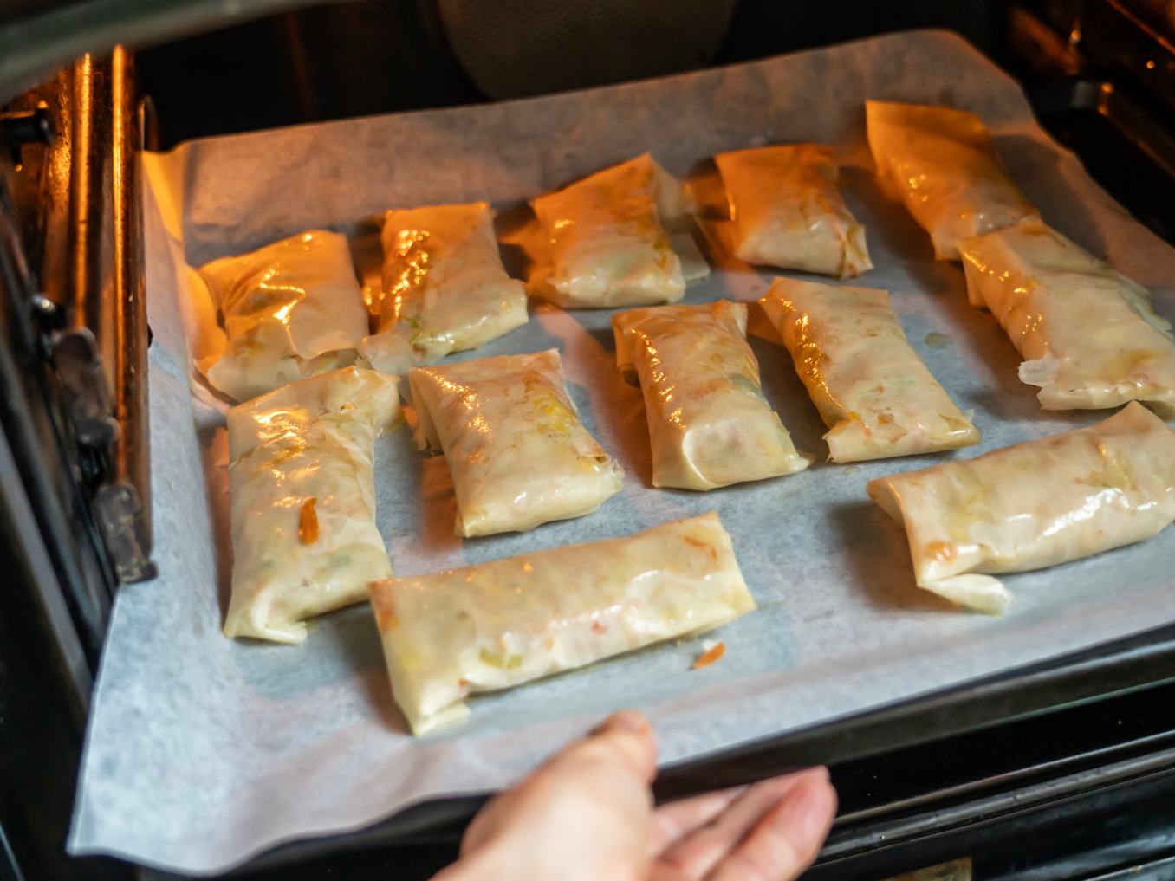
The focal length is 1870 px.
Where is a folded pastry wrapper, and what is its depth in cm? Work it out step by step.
Location: (549, 613)
Edges: (387, 657), (736, 563)
Size in the image = √((736 - 387)² + (657 - 563)²) = 361 px
Physical size ≈ 10.5 cm
Distance = focal length × physical size / size in the image = 1870 × 10.5 / 361 = 54.4 cm
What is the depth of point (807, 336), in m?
0.665
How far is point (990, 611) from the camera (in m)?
0.551
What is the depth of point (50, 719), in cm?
48.7
